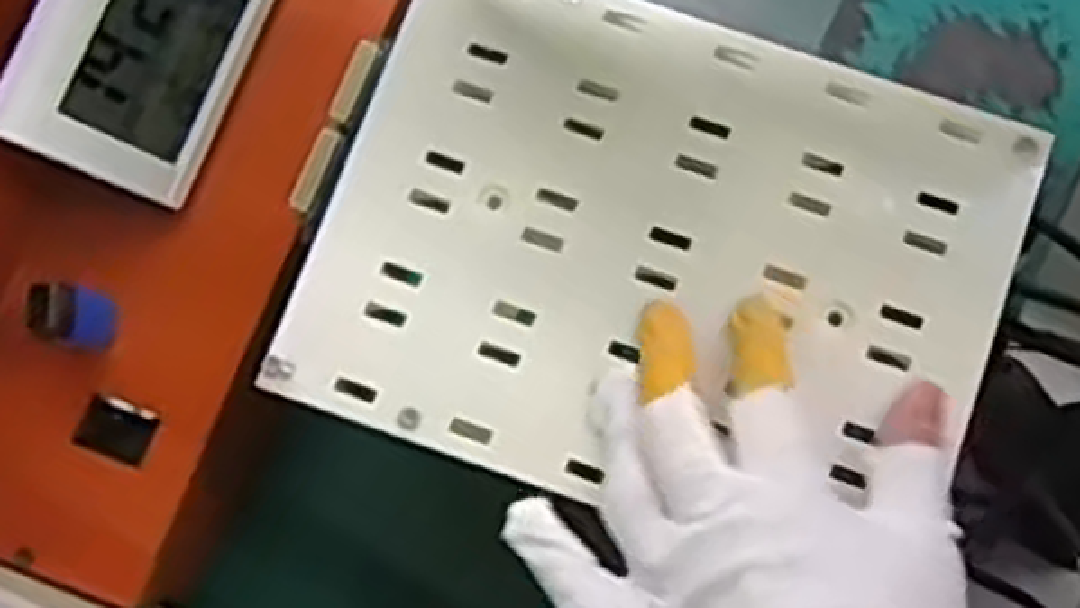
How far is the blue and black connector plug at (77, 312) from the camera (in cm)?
52.6
